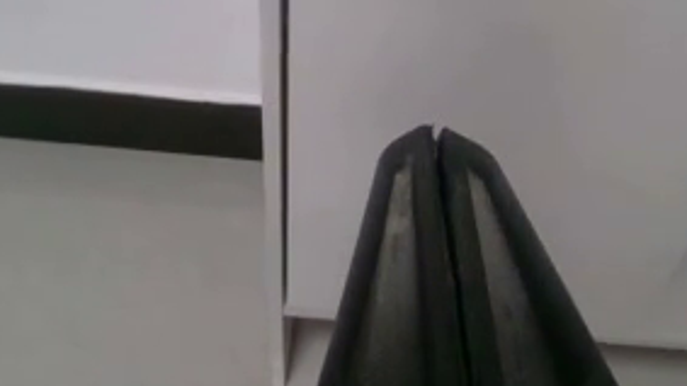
From the lens, the spot at pixel [132, 285] is about 60.7 cm away.
The camera is separated from the spot at pixel [69, 360] by 57.0 cm.
The estimated depth of the spot at pixel [331, 110] from the camera is 34.0 cm.
The spot at pixel [69, 360] and the spot at pixel [132, 285] are 7.2 cm apart.
In this image, the depth of the spot at pixel [246, 120] is roughly 65.4 cm.
Measured from the camera, the farther of the spot at pixel [525, 76] and the spot at pixel [321, 299] is the spot at pixel [321, 299].
